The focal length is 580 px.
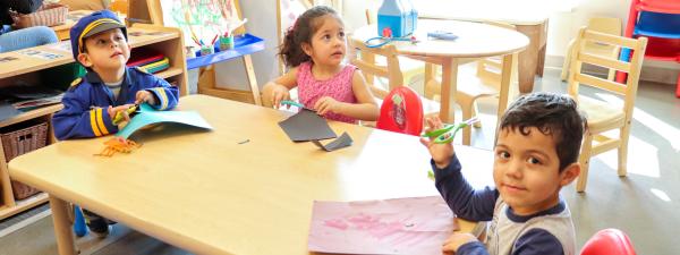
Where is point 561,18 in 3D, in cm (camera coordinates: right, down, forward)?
(168, -82, 439)

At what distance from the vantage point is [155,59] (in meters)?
2.78

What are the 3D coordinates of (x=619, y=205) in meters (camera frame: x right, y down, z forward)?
(1.18, 0.33, 2.46)

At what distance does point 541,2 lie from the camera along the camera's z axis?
4.34 meters

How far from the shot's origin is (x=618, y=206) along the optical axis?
2447mm

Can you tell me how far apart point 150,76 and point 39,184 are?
27.1 inches

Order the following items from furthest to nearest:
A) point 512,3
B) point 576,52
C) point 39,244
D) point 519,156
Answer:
1. point 512,3
2. point 576,52
3. point 39,244
4. point 519,156

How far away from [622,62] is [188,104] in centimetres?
189

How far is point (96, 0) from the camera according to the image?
4848 millimetres

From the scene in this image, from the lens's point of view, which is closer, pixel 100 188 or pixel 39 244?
pixel 100 188

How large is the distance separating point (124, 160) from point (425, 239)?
781 mm

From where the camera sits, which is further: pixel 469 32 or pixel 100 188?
pixel 469 32

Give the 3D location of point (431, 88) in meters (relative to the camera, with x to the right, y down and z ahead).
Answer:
(0.48, -0.20, 3.03)

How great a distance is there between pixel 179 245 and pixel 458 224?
51 cm

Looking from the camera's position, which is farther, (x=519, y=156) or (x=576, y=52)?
(x=576, y=52)

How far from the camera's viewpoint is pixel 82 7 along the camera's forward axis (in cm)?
477

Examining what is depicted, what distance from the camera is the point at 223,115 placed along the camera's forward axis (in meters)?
1.73

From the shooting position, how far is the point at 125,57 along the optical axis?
1.80 metres

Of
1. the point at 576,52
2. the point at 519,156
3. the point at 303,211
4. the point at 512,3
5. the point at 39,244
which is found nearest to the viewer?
the point at 519,156

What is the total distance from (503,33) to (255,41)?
56.8 inches

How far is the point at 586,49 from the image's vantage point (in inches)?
165

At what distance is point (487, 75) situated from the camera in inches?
121

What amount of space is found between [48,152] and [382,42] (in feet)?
5.52
